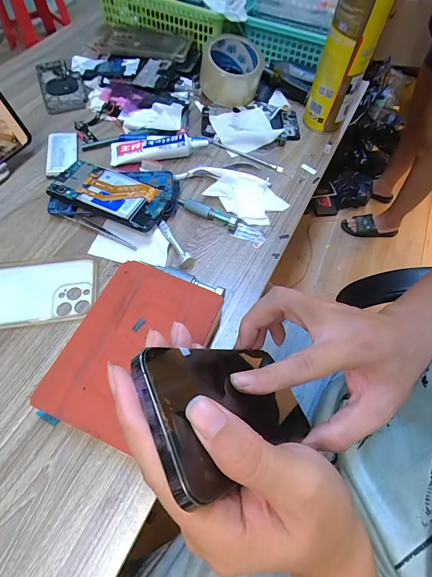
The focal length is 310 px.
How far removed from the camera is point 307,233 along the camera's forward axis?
1343 millimetres

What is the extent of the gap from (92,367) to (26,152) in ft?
1.190

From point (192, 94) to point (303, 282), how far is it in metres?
0.865

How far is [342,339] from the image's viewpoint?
228 millimetres

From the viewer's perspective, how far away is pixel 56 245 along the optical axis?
0.386 m

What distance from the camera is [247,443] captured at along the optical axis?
0.142 meters

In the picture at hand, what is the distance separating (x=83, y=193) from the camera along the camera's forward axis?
39.7cm

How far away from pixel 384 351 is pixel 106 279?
0.291 metres

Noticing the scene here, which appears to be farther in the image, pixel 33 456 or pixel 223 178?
pixel 223 178

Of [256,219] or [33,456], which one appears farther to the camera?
[256,219]

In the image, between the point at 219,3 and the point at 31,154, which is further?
the point at 219,3

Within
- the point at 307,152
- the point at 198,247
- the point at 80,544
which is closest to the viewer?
the point at 80,544

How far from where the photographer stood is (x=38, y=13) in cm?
203.6

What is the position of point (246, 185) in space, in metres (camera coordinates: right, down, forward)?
(0.041, -0.139, 0.426)

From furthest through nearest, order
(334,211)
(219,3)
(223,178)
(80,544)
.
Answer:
1. (334,211)
2. (219,3)
3. (223,178)
4. (80,544)

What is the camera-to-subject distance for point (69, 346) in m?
0.288

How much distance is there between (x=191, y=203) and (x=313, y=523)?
1.158ft

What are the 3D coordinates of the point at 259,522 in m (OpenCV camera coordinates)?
(0.020, 0.108, 0.146)

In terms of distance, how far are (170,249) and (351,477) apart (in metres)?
0.307

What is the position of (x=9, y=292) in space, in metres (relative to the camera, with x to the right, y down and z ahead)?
(-0.229, 0.004, 0.345)

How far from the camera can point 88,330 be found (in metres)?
0.294

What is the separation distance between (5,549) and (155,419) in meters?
0.225

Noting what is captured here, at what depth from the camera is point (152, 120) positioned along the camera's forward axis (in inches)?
19.15
